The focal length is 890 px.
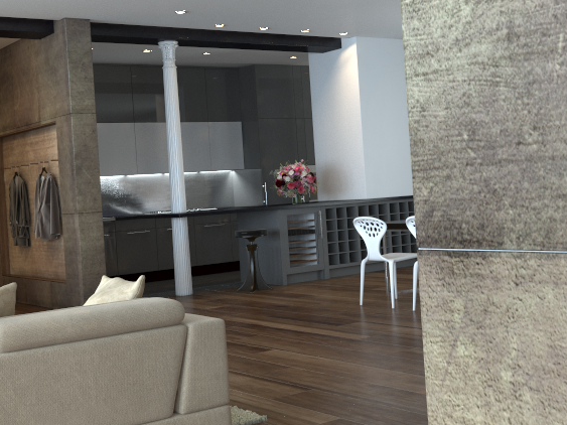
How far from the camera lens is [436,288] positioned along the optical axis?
170 centimetres

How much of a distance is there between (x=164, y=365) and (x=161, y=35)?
22.2 feet

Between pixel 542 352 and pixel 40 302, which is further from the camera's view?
pixel 40 302

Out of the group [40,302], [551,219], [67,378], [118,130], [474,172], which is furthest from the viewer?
[118,130]

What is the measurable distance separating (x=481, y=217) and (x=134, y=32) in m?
8.58

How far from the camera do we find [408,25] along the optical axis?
1.71 meters

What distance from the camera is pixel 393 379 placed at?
5.17 metres

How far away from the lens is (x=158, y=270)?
12.1 m

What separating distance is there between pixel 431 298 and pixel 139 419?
224cm

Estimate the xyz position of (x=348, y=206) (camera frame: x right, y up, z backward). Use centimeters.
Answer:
(83, 7, -1134)

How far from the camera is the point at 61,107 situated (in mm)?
9137

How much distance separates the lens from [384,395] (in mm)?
4798

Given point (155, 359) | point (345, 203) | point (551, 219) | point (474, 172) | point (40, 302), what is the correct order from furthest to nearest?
point (345, 203) → point (40, 302) → point (155, 359) → point (474, 172) → point (551, 219)

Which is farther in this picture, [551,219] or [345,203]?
[345,203]

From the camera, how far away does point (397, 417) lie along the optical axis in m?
4.33

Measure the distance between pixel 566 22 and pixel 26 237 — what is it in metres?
9.58

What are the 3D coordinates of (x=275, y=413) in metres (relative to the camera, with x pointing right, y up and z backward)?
(-0.04, -1.02, -4.57)

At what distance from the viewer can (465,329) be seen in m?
1.65

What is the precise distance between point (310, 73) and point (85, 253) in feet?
14.6

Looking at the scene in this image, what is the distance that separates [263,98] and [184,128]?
1.26 m

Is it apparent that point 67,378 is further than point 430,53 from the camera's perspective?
Yes

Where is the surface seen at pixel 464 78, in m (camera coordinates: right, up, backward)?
(0.33, 0.24, -1.61)

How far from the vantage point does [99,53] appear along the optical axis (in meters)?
11.3
